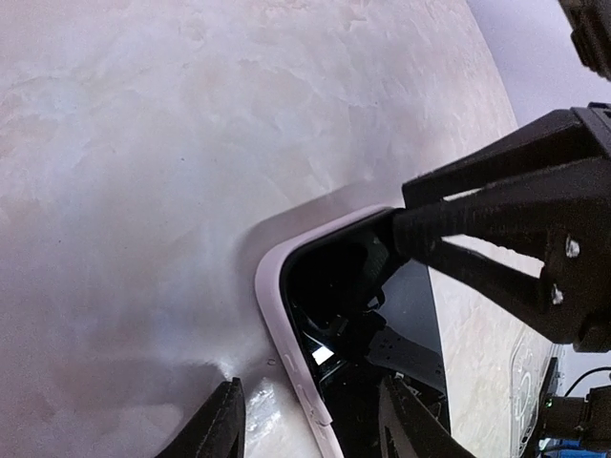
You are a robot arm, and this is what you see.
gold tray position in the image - Gold tray not visible.
point (118, 140) depth (from camera) - 3.3 inches.
pale phone case visible - Y.
